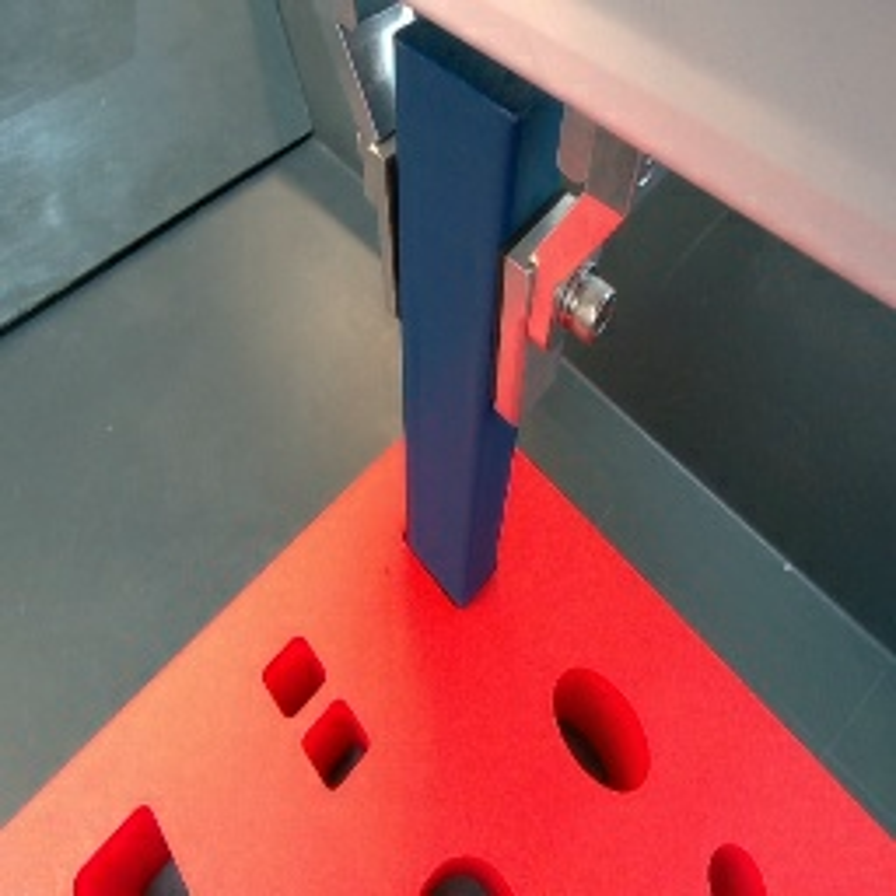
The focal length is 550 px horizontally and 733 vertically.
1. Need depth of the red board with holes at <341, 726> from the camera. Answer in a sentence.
The red board with holes at <341, 726> appears at a camera distance of 20.9 centimeters.
